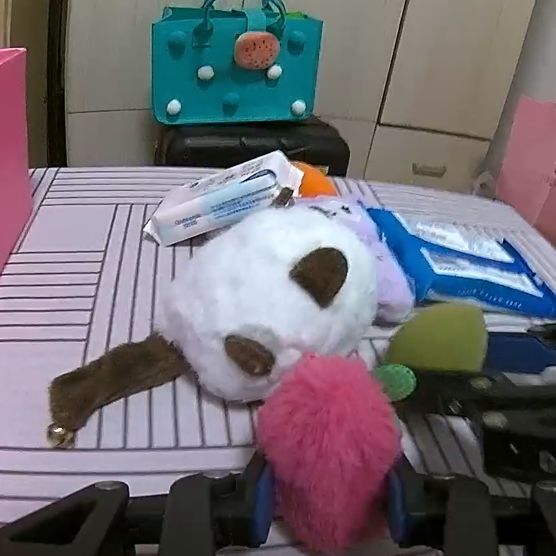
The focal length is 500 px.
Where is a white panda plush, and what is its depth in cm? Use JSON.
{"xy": [284, 286], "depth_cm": 16.1}
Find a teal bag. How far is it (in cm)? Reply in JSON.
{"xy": [251, 63], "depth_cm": 72.9}
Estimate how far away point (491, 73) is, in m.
1.058
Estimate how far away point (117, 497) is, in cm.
8.9
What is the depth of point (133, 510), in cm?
9.1
